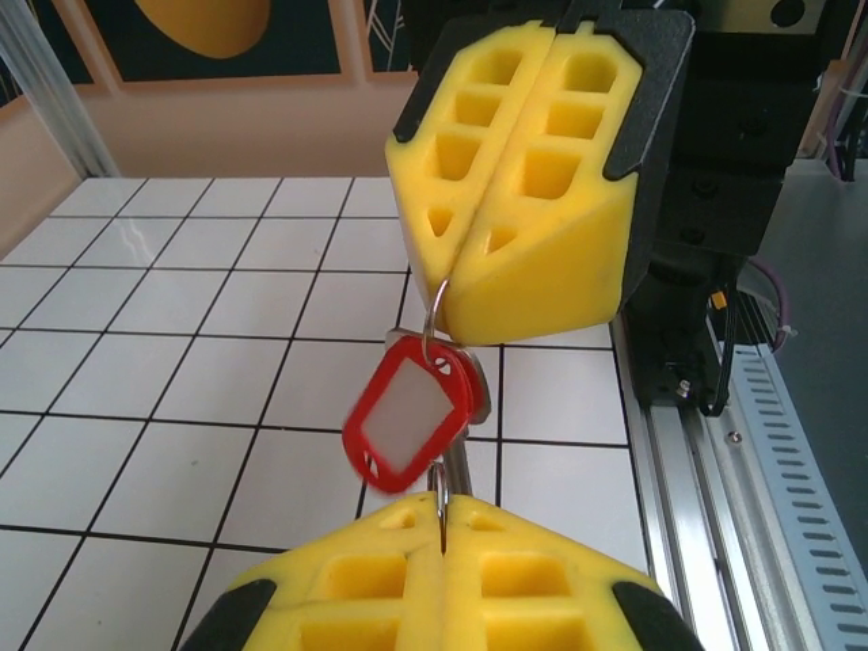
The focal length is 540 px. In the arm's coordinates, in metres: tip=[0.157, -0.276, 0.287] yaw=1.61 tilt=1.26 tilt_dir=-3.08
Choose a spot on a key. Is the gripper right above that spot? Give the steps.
Key: at (408, 427)
Where the gripper would land: below the image
Error right in the image ≈ -0.005 m
Error up in the image ≈ 0.016 m
Image right, in the arm's axes = (cos(yaw), sin(yaw)) = (cos(1.61), sin(1.61)) = (-0.039, 0.999)
Image up, in the arm's axes = (-sin(yaw), cos(yaw)) = (-0.999, -0.039)
Move = error right × image right + error up × image up = -0.005 × (-0.039, 0.999) + 0.016 × (-0.999, -0.039) = (-0.016, -0.006) m
Target = tip + move = (0.157, -0.276) + (-0.016, -0.006) = (0.141, -0.282) m
Length of the move = √((-0.016)² + (-0.006)²) = 0.017 m
Lined up (within 0.02 m)? 0.017 < 0.02, so yes
